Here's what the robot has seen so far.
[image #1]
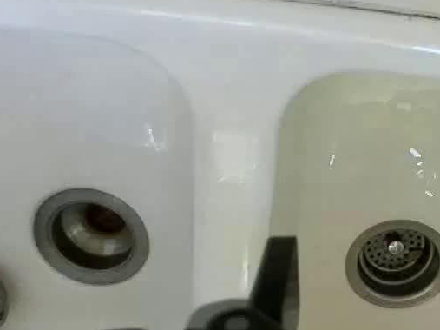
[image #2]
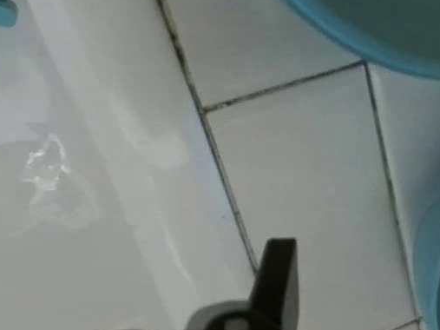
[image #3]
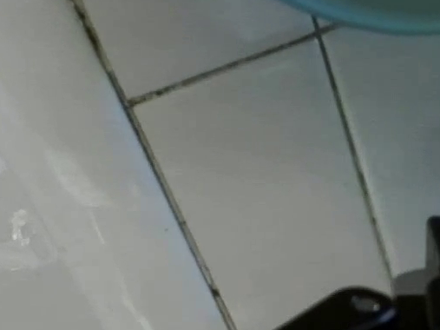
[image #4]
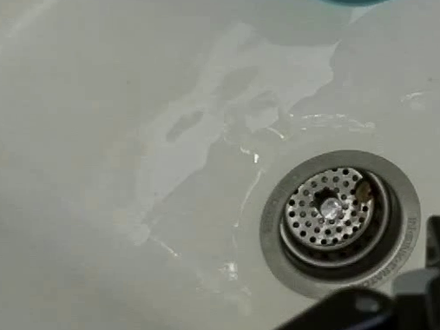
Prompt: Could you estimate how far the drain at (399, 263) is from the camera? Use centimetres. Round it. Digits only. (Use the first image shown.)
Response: 64

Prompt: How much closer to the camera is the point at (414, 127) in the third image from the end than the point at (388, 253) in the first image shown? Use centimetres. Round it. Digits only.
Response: 42

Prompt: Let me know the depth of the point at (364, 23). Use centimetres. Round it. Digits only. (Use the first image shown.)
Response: 35

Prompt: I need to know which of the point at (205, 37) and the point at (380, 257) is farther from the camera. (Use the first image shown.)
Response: point at (380, 257)

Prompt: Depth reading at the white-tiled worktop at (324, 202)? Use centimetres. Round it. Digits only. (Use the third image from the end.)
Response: 23

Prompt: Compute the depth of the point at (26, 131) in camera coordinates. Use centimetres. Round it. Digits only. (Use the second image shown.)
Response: 40

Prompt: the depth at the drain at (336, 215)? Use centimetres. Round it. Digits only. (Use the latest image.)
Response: 43

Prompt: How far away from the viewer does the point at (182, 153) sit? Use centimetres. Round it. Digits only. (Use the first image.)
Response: 64

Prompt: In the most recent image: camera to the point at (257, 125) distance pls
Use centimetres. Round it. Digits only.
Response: 40

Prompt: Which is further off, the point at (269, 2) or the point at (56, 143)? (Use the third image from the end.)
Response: point at (56, 143)

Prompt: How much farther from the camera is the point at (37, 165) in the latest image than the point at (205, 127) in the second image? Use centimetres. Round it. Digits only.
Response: 19

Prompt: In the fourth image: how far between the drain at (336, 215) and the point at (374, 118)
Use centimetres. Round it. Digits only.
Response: 7

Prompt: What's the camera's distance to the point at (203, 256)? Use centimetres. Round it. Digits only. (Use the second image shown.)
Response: 23

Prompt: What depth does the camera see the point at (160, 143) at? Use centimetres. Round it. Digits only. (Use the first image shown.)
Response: 64

